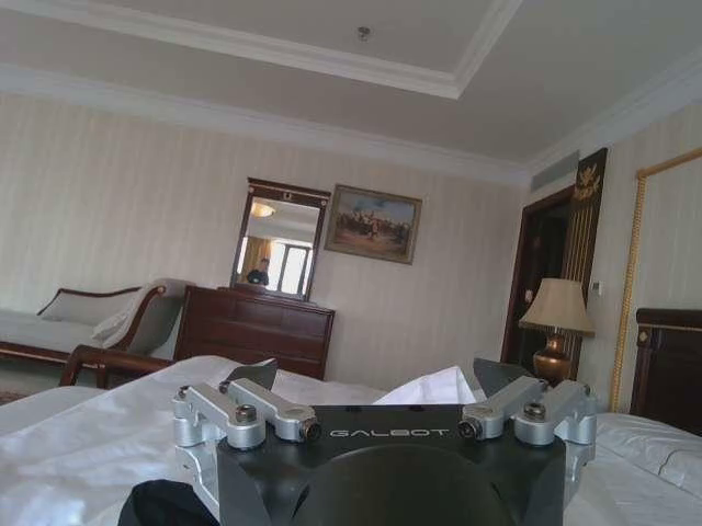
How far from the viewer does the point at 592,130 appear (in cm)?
305.5

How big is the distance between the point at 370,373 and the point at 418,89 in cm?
236.1

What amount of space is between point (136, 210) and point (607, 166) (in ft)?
12.251

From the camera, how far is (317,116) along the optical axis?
12.407ft

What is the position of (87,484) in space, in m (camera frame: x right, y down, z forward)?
(-0.406, 0.332, 0.655)

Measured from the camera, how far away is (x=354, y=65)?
2990mm

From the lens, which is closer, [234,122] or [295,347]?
[295,347]

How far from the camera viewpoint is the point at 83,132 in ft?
12.587

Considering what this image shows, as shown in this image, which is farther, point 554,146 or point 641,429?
point 554,146

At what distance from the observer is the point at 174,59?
3206 millimetres

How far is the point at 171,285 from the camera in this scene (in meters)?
3.153

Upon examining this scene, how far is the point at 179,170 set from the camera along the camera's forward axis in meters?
3.874

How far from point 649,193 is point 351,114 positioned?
2245mm

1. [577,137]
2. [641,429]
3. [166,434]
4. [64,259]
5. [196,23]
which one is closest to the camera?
[166,434]

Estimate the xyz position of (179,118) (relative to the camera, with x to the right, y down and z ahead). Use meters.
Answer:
(-1.569, -1.355, 3.898)

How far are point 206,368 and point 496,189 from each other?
10.808 feet

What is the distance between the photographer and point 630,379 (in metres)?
2.275

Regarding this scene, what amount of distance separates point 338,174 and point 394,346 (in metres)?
1.644

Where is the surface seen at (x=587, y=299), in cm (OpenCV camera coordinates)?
(151.6, 20.3, 278.3)

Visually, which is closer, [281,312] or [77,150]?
[281,312]

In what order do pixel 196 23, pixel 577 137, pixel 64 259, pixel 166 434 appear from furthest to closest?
pixel 64 259 > pixel 577 137 > pixel 196 23 > pixel 166 434

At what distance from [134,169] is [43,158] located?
0.793m

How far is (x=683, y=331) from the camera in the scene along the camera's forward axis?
1.942 metres
